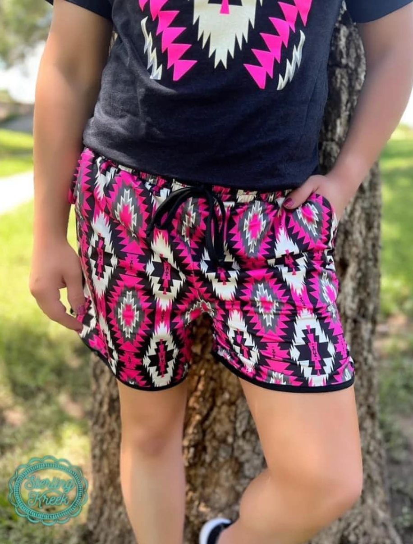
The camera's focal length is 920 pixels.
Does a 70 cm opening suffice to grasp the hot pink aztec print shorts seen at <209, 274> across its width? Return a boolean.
True
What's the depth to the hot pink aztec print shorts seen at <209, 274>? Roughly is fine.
The depth is 52 in.
